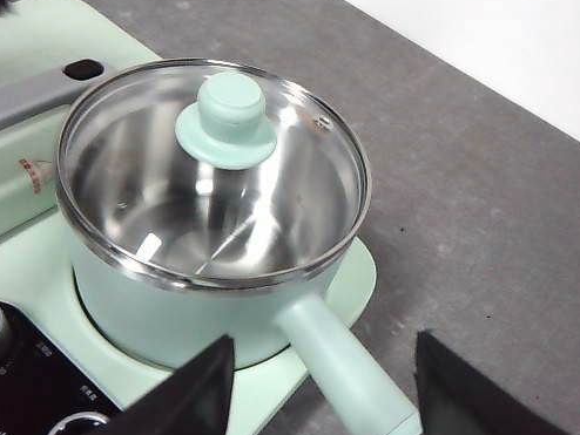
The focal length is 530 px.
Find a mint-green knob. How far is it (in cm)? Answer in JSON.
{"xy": [224, 129], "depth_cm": 24.3}
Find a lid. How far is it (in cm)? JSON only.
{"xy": [274, 194], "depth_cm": 30.2}
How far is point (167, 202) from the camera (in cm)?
30.0
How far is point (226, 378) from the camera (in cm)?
11.1
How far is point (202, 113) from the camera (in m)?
0.244
